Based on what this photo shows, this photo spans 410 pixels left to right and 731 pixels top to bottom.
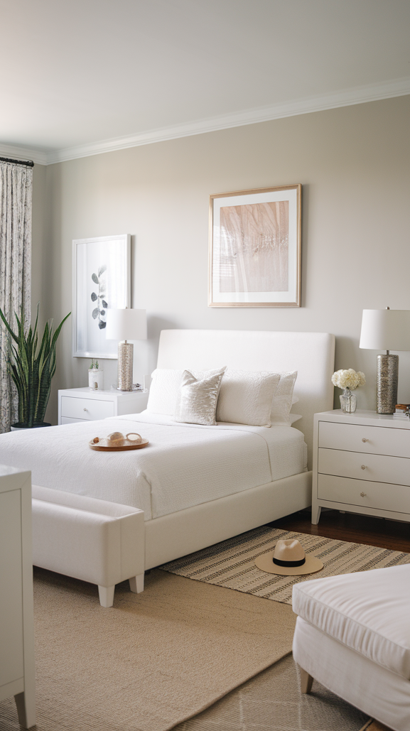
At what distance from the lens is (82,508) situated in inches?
118

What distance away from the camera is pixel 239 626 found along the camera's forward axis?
2.60m

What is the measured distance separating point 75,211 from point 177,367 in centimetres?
192

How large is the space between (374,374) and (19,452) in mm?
2235

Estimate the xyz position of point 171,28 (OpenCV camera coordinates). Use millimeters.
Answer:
(-169, -1715, 3414)

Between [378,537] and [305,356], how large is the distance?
1.26 m

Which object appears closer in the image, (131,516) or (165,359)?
(131,516)

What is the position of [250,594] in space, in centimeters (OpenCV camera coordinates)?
(20, 101, 292)

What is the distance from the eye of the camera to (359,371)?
434cm

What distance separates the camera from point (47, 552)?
3003mm

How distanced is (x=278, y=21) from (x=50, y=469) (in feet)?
8.15

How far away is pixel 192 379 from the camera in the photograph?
4280 millimetres

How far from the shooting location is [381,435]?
3.79 meters

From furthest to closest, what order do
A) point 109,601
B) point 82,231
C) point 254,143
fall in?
point 82,231 → point 254,143 → point 109,601

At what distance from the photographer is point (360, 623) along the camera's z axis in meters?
1.80

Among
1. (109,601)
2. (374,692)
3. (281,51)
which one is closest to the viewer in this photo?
(374,692)

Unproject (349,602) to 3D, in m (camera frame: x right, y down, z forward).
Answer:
(0.42, 0.69, 1.90)

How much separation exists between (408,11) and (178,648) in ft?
9.88

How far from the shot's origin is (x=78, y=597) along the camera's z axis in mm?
2927

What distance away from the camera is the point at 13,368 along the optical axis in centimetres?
553

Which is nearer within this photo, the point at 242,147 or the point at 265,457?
the point at 265,457

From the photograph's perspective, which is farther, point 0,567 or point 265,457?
point 265,457

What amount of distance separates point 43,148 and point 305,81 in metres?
2.77
